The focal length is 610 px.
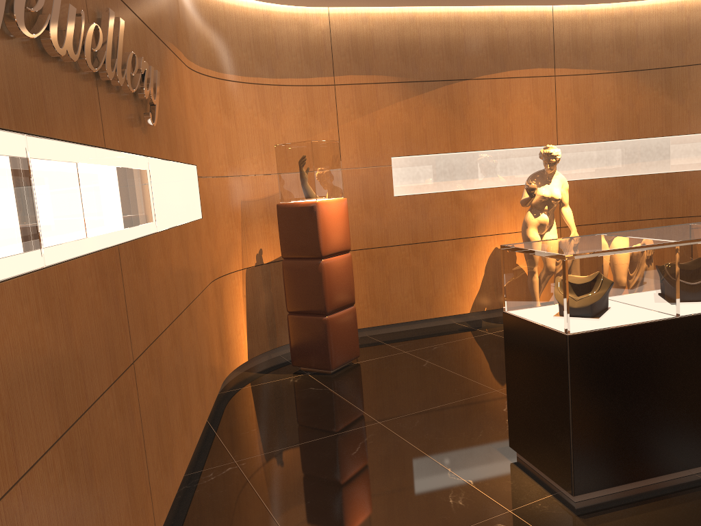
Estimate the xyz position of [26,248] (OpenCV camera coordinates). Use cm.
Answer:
(-93, -4, 175)

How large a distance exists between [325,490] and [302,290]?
7.29 ft

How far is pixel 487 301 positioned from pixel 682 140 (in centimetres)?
283

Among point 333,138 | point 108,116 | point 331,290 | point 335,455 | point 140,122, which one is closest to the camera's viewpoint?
point 108,116

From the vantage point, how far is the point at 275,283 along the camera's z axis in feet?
19.2

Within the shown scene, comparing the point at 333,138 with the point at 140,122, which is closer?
the point at 140,122

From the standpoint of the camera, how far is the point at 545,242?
3.28 meters

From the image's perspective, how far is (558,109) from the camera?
264 inches

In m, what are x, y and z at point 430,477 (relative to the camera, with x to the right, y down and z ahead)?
(0.44, 1.17, 3.33)

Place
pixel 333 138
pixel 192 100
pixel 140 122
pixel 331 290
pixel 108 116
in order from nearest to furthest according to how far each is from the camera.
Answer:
pixel 108 116, pixel 140 122, pixel 192 100, pixel 331 290, pixel 333 138

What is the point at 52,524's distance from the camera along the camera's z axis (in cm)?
174

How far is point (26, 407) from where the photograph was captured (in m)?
1.65

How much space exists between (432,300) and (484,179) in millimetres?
1423

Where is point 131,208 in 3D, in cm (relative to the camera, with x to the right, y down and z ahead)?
(-102, -25, 282)

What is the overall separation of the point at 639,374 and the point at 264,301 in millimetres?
3573

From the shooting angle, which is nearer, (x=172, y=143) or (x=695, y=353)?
(x=695, y=353)

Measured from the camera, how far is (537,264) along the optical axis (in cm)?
301

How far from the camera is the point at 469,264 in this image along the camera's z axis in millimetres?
6623

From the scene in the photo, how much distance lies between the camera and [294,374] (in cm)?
533

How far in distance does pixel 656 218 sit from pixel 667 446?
181 inches

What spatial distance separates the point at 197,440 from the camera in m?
3.78

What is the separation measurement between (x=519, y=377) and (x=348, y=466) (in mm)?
1114
